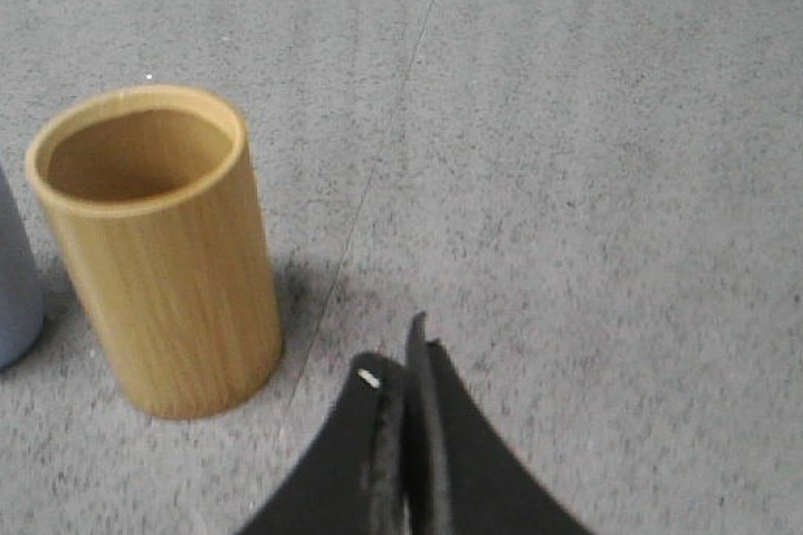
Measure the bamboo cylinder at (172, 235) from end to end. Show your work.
Physical size ≈ 14.7 cm
Opposite edges: (111, 92), (243, 400)
Size in the image = √((243 − 111)² + (400 − 92)²) = 335 px
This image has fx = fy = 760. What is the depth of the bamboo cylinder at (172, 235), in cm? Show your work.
Depth = focal length × physical size ÷ size in the image = 760 × 14.7 ÷ 335 = 33.3 cm
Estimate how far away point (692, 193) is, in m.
0.459
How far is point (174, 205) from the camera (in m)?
0.269
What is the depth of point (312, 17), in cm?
64.6
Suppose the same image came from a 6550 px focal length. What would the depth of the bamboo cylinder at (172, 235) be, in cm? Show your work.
Depth = focal length × physical size ÷ size in the image = 6550 × 14.7 ÷ 335 = 287.4 cm
